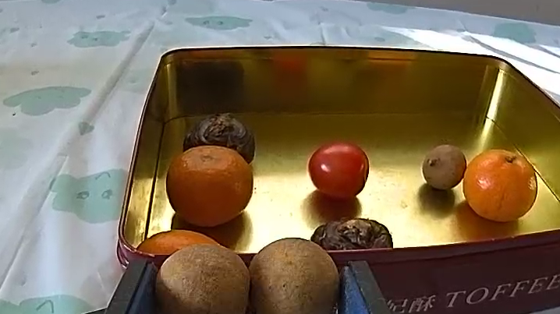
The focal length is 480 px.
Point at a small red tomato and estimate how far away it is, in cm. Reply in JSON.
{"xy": [337, 165], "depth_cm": 23.8}
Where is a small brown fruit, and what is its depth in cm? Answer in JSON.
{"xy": [203, 281], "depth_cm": 10.9}
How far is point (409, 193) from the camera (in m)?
0.255
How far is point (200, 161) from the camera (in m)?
0.222
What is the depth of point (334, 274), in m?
0.115
